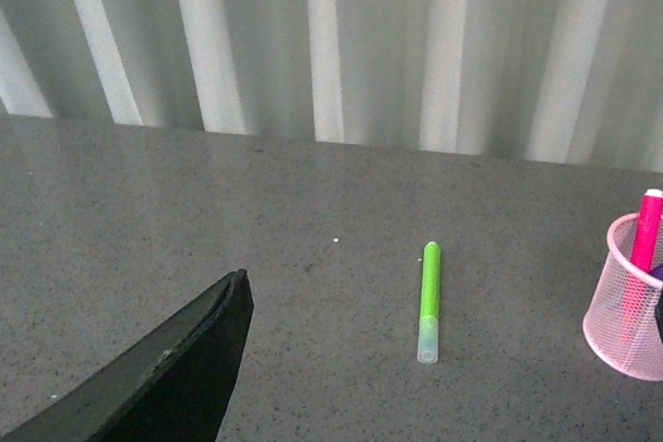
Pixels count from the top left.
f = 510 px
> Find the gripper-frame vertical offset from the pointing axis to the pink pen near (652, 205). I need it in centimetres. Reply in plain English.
The TCP, moving up or down in the gripper frame to center on the pink pen near (652, 205), needs to go 11.6 cm down.
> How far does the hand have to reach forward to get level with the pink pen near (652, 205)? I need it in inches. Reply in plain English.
The forward offset of the pink pen near (652, 205) from the gripper's fingertips along the gripper's pointing direction is 8.6 in.
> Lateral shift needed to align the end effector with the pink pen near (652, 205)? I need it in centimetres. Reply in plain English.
Taken left-right from the claw, the pink pen near (652, 205) is located 16.4 cm to the right.
